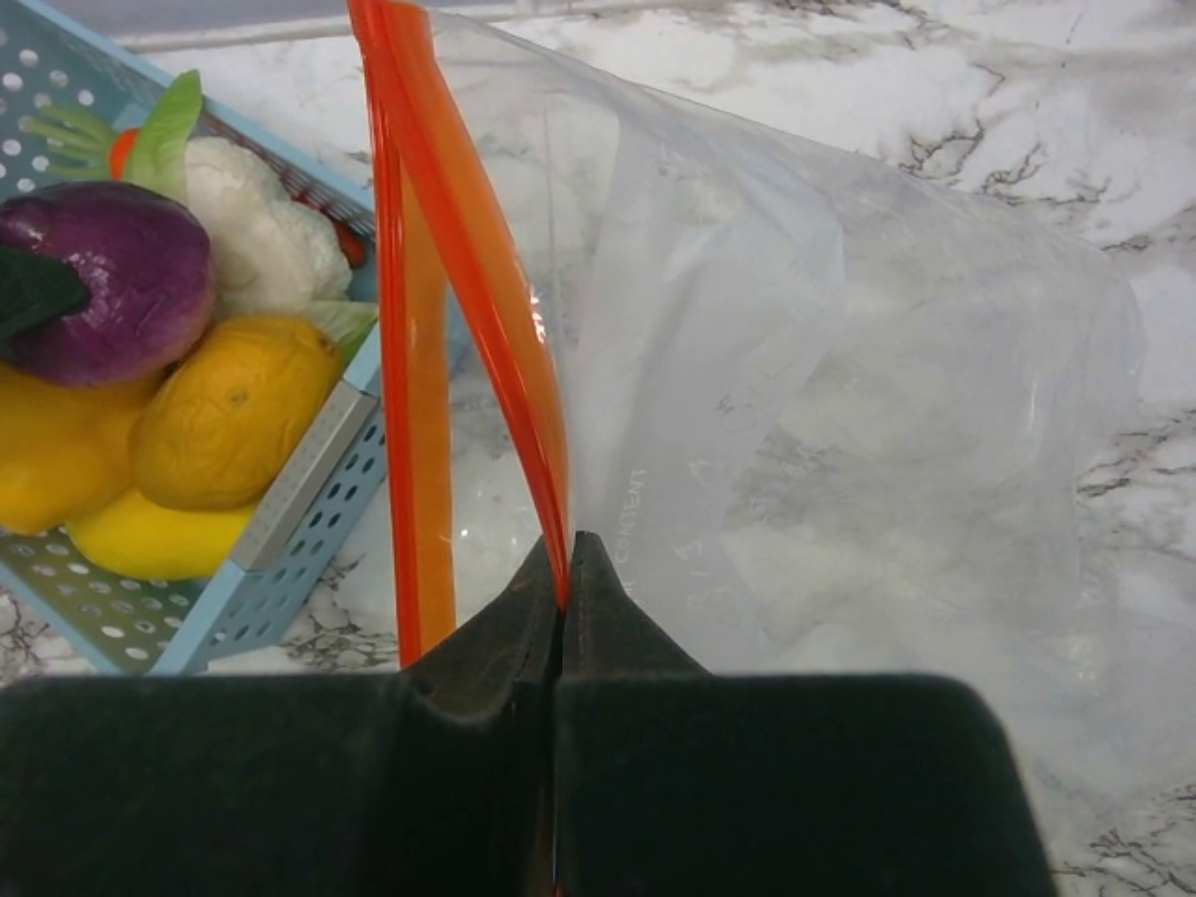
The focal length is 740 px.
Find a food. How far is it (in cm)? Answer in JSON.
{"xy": [227, 421], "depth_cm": 25.6}
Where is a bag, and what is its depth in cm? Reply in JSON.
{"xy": [841, 378], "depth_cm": 32.0}
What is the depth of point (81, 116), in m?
0.385
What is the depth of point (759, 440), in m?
0.324
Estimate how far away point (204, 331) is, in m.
0.270
